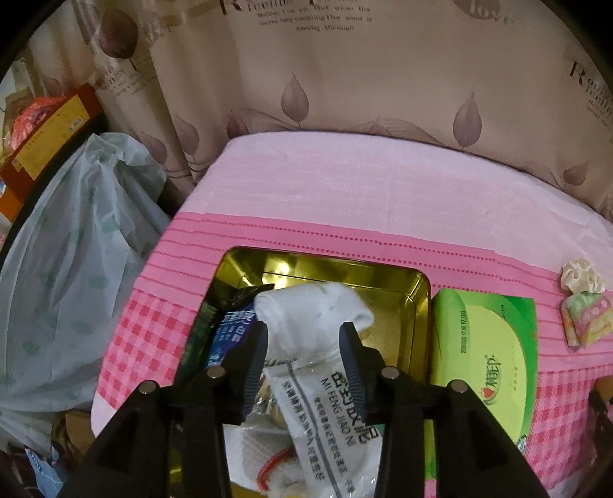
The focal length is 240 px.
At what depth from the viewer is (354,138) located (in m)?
0.348

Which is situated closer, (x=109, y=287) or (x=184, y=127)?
(x=184, y=127)

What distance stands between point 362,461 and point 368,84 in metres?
0.425

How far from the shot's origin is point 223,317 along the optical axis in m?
0.203

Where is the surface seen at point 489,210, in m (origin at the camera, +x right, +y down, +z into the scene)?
(0.254, -0.072, 0.239)

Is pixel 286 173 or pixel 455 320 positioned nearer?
pixel 455 320

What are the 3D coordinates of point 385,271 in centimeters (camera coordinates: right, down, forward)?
(6.6, 0.6, 17.8)

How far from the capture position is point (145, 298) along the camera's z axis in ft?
0.815

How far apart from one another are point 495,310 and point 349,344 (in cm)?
11.6

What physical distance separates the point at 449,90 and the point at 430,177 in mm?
150

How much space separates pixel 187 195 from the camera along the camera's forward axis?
0.512 metres

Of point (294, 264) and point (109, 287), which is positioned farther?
point (109, 287)

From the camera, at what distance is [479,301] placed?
0.128 meters

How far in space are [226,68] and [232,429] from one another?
1.643 feet

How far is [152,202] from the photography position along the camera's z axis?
639mm

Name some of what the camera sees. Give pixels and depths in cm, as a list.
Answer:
- soft white knit sock [312,318]: 15.2 cm
- glossy green tissue pack [487,344]: 11.1 cm
- shiny gold metal tin [415,302]: 18.1 cm

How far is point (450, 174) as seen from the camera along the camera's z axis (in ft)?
0.917

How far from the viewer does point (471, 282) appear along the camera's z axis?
0.645 feet
